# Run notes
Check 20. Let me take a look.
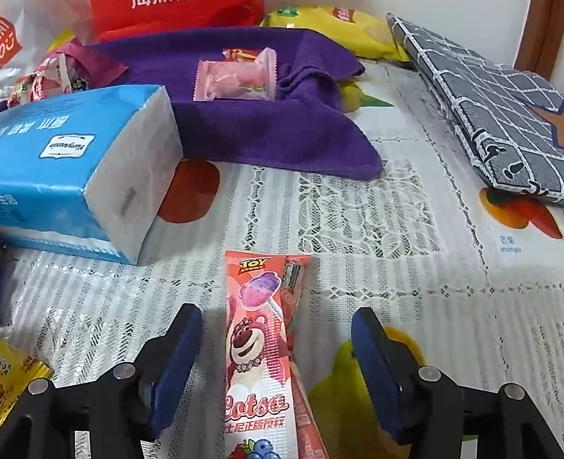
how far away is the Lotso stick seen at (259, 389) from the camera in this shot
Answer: It's 79 millimeters away.
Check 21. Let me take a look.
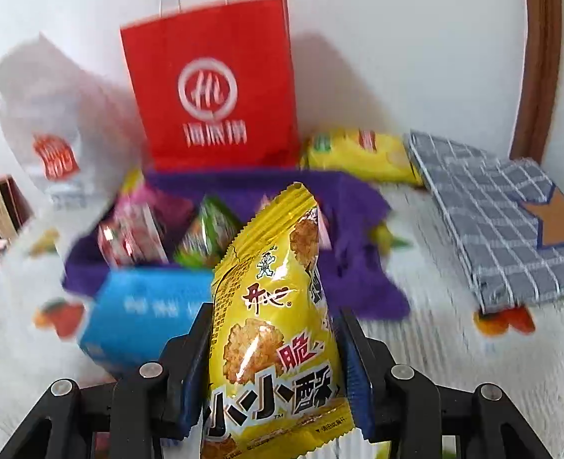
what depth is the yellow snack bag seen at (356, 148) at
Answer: The camera is 442 millimeters from the yellow snack bag seen at (356, 148).
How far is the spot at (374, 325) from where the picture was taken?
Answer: I'd say 261 millimeters.
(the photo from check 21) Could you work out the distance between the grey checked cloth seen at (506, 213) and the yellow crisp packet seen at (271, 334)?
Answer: approx 411 millimeters
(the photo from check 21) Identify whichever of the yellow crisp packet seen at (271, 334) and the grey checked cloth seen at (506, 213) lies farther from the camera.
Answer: The grey checked cloth, it's more distant.
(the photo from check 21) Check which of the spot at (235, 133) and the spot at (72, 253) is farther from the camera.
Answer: The spot at (235, 133) is the farther one.
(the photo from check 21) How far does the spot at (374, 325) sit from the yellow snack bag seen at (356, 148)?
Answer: Around 276 millimeters, point to point.
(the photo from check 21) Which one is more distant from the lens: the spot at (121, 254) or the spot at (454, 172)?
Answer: the spot at (454, 172)
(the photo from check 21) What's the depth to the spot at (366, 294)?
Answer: It's roughly 260 millimeters from the lens.
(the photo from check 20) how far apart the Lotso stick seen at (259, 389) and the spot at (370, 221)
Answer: 106 millimeters or so.
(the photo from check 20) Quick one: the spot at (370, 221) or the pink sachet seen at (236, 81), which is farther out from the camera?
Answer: I'd go with the pink sachet seen at (236, 81).
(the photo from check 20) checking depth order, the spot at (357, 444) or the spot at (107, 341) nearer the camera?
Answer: The spot at (357, 444) is closer.
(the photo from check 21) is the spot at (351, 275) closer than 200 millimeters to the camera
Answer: no
